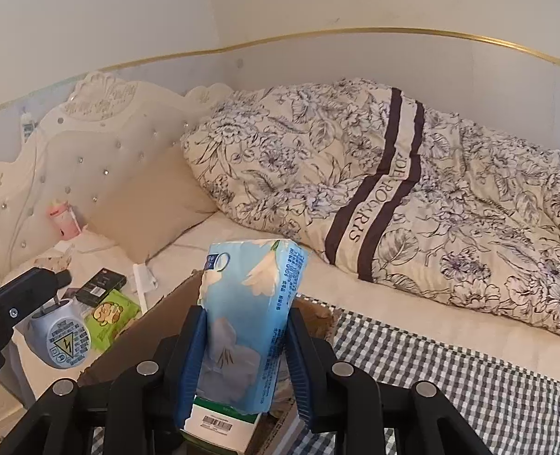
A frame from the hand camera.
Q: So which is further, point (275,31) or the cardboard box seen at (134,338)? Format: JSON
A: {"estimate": "point (275,31)"}
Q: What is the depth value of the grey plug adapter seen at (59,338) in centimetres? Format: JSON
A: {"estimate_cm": 12.3}
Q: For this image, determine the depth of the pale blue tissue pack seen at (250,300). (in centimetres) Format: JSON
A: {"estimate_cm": 10.8}
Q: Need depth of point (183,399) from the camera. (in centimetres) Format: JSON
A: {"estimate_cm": 6.6}
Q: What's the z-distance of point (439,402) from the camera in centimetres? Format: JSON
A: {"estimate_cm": 5.9}
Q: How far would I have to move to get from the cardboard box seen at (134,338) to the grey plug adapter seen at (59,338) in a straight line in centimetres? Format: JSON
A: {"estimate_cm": 21.6}
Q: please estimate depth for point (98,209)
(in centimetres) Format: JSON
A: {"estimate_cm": 85.0}
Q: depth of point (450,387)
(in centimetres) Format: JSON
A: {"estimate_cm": 34.2}
